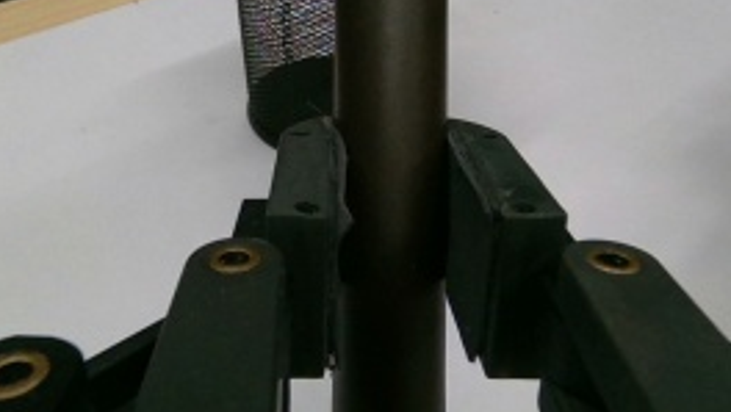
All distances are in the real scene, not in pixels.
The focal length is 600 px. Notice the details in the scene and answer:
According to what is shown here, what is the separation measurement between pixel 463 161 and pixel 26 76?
32.3cm

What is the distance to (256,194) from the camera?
27.1 cm

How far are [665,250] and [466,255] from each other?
0.207 meters

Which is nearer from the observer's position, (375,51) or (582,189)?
(375,51)

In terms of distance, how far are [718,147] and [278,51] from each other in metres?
0.227

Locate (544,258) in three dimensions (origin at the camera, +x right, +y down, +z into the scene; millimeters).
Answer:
(23, 7, 77)

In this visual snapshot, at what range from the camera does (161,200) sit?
26.8 centimetres

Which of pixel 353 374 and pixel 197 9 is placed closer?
pixel 353 374

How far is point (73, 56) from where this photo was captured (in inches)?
13.50

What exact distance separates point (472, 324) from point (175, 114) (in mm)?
262

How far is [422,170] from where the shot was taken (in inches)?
3.52

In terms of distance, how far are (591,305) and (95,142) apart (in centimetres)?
27.9

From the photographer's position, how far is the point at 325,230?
0.246 ft

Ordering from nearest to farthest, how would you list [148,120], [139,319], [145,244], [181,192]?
1. [139,319]
2. [145,244]
3. [181,192]
4. [148,120]

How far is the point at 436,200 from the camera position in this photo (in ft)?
0.304

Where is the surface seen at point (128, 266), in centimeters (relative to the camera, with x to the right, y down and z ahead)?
(-9.6, 2.4, 24.2)

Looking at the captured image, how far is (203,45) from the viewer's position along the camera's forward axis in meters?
0.355

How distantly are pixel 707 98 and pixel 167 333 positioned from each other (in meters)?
0.357

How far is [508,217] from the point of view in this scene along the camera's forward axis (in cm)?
7.5

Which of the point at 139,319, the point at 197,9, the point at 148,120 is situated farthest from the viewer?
the point at 197,9

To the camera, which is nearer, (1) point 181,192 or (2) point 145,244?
(2) point 145,244

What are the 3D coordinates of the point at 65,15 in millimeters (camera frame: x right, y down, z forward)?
(-210, -133, 405)

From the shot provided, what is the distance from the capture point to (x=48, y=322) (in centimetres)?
22.3
